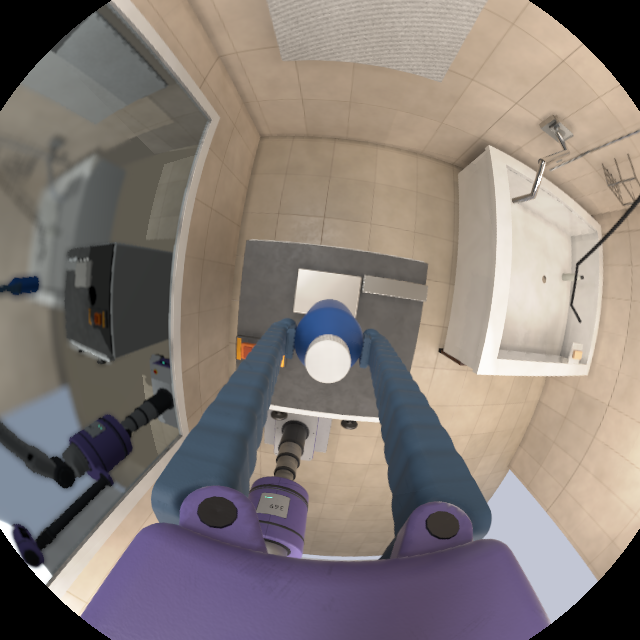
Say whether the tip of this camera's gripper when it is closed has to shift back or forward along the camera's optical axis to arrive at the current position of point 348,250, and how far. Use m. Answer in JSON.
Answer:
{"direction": "forward", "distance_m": 0.395}

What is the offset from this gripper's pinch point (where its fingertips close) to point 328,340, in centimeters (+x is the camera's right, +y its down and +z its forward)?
(-0.3, -1.1, -9.8)

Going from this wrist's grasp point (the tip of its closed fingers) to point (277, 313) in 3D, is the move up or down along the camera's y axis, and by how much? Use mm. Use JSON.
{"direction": "up", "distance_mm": 50}

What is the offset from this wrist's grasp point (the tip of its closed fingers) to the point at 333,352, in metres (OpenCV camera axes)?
(0.001, 0.000, -0.097)

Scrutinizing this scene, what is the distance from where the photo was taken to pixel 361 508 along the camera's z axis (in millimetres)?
1871

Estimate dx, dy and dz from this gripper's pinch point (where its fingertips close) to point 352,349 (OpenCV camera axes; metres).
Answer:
(0.025, 0.003, -0.053)

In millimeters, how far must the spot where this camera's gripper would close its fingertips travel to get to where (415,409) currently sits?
201

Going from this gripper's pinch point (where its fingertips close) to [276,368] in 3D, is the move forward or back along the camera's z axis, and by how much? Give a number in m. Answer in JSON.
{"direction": "back", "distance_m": 0.123}

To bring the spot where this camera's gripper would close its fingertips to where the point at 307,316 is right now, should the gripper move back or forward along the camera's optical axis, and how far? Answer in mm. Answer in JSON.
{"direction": "back", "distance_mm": 33}

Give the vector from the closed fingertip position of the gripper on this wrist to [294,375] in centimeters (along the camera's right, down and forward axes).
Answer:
(-9.7, 15.8, 45.9)

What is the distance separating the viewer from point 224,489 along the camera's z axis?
0.042 metres

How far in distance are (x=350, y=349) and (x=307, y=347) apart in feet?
0.151

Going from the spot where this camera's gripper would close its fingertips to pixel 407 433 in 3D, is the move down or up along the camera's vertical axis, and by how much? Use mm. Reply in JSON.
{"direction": "down", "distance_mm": 19}

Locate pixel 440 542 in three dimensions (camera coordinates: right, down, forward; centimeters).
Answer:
(2.7, 4.9, 2.9)

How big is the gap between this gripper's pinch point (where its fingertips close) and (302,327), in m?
0.053

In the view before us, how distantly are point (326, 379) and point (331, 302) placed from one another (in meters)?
0.154

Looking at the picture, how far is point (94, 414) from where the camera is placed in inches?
16.43

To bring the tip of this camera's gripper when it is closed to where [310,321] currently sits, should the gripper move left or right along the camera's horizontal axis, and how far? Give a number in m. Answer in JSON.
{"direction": "left", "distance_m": 0.021}

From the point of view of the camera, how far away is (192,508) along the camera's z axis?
0.033 meters

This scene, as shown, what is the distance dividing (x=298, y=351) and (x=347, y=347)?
0.221 feet
